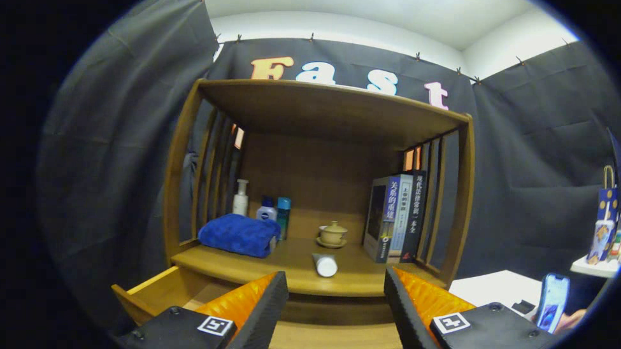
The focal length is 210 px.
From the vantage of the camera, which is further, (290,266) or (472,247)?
(472,247)

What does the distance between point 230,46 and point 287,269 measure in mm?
1389

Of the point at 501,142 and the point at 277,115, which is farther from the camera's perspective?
the point at 501,142

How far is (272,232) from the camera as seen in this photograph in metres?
0.553

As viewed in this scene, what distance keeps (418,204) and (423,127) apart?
238mm

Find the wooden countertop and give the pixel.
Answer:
(279,263)

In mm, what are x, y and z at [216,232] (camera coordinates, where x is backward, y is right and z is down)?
(-476, -251, 168)

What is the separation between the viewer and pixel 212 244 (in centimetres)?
46.7

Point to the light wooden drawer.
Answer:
(332, 338)

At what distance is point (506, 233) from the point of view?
0.789 meters

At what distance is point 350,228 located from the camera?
72.0 cm

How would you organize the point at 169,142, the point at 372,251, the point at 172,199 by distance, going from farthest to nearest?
the point at 169,142, the point at 372,251, the point at 172,199

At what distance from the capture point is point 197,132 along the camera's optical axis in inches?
41.26

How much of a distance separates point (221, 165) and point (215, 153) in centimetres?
5.7

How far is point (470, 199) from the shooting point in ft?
1.036

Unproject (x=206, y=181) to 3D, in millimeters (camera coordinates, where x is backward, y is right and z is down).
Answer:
(-570, -322, 21)

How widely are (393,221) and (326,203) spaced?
0.935 ft

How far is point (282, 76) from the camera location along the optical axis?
1.007 meters

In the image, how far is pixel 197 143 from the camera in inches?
41.51
